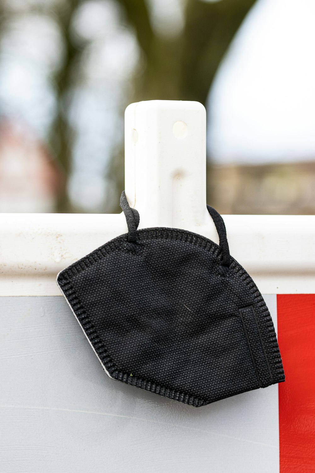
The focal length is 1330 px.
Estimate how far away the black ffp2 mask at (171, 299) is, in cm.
80.6
